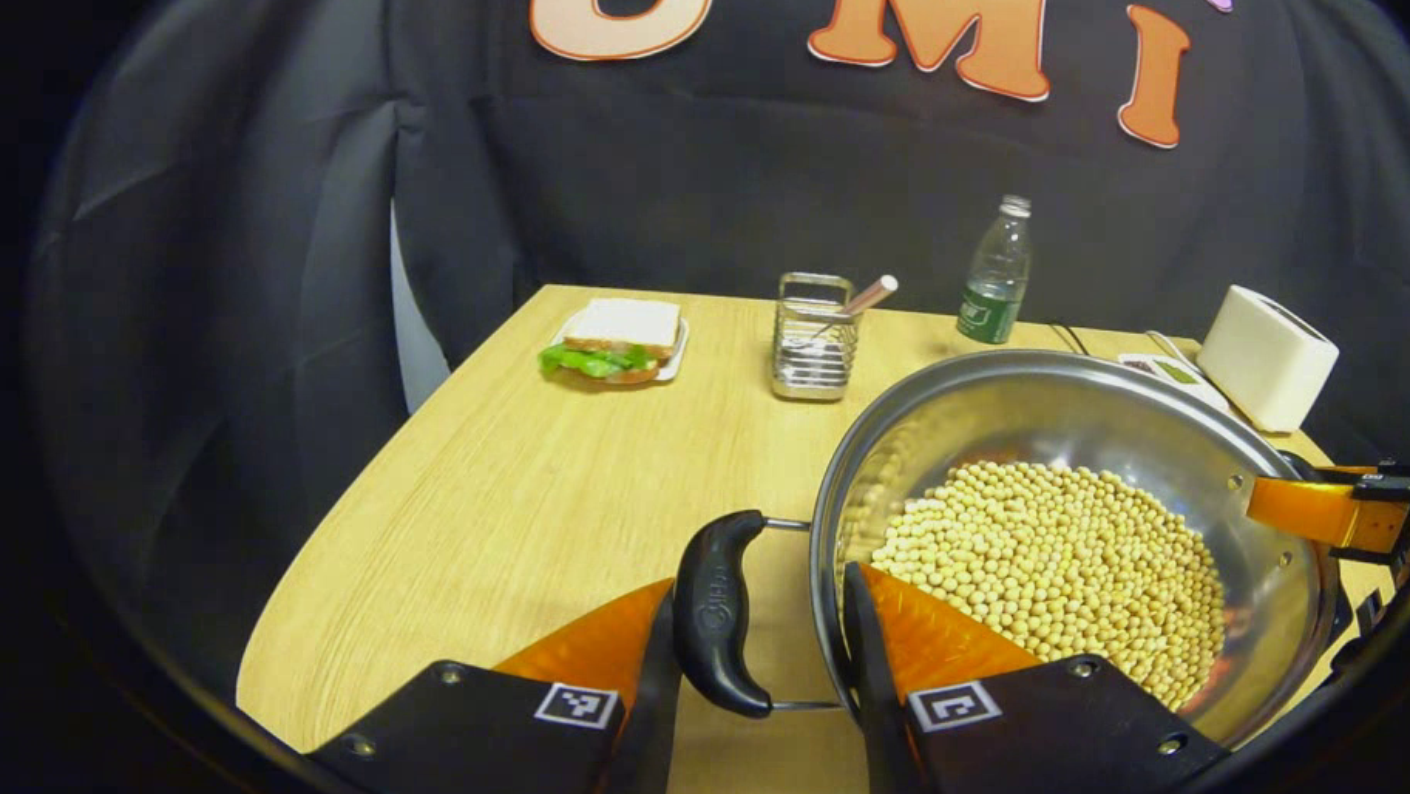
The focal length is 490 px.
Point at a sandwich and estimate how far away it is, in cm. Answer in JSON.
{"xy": [618, 339], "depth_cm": 45.0}
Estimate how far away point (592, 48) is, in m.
0.587
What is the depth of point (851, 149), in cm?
65.9
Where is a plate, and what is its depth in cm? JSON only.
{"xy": [667, 373], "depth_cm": 48.1}
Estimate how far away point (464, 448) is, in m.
0.342
